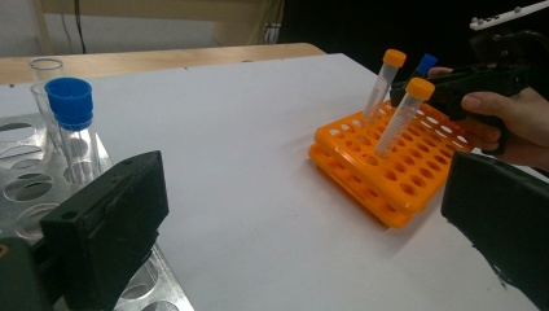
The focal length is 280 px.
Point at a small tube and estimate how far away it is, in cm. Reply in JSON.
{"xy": [420, 87], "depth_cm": 23.8}
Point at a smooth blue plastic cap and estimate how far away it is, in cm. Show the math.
Location: (67, 90)
Edge pixels: (68, 78), (68, 128)
Size in pixels = 128 − 78 = 50 px
Physical size ≈ 2.2 cm
Distance from the camera = focal length × physical size / size in pixels = 280 × 2.2 / 50 = 12.3 cm
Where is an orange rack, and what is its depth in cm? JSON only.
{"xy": [394, 184], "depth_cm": 26.0}
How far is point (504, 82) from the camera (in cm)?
28.8
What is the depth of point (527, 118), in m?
0.285
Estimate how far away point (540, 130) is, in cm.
28.5
